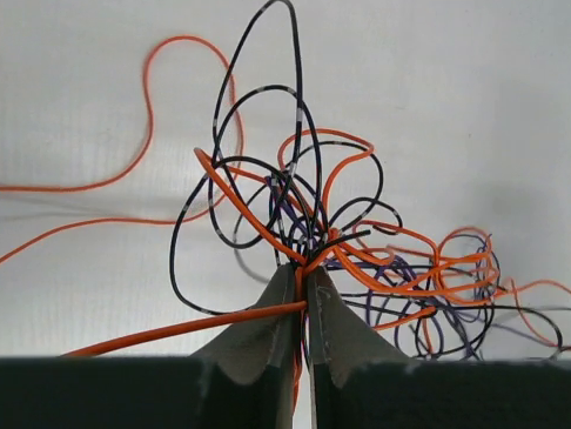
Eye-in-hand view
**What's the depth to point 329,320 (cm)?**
9.6

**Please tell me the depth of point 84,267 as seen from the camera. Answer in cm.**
25.5

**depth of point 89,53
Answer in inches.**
9.6

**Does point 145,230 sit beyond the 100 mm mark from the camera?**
yes

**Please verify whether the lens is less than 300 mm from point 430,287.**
no

